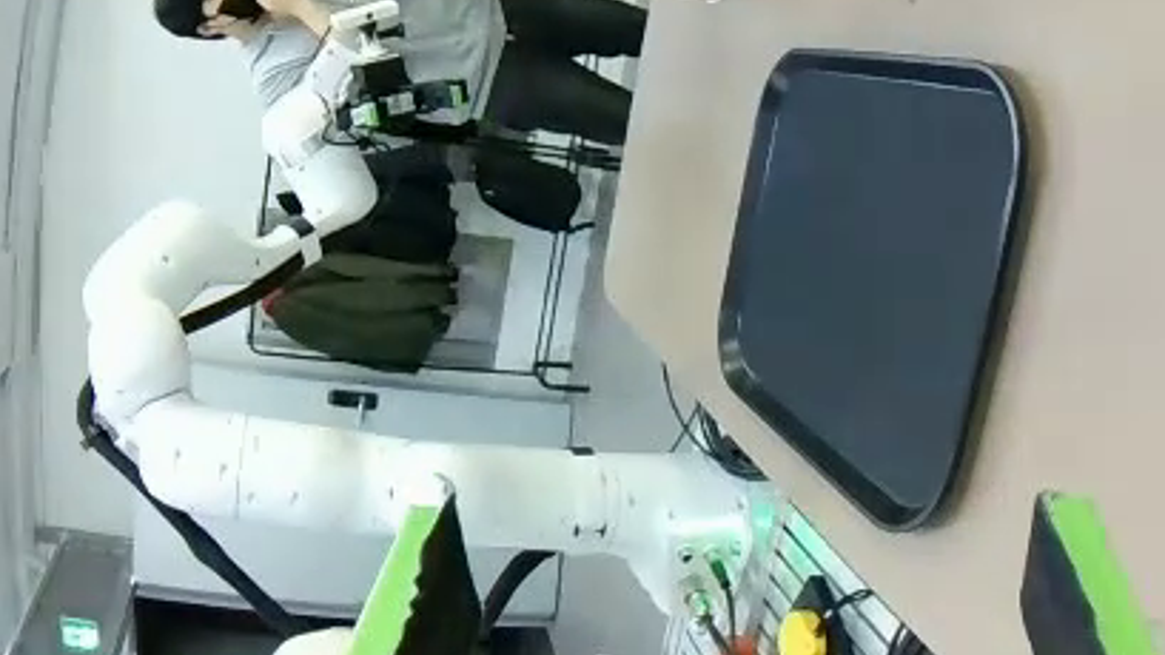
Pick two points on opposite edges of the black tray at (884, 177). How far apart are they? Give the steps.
Actual size ~ 26.3 cm
Opposite edges: (829, 478), (910, 59)
Apparent size = sqrt((910 - 829)**2 + (478 - 59)**2) = 427 px
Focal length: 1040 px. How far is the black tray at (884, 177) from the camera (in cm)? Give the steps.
Depth = focal length * actual size / apparent size = 1040 * 26.3 / 427 = 64.1 cm
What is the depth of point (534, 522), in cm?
99.7
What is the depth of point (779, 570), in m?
1.016
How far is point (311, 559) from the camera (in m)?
4.228
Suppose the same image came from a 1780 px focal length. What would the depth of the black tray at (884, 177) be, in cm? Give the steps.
Depth = focal length * actual size / apparent size = 1780 * 26.3 / 427 = 109.6 cm
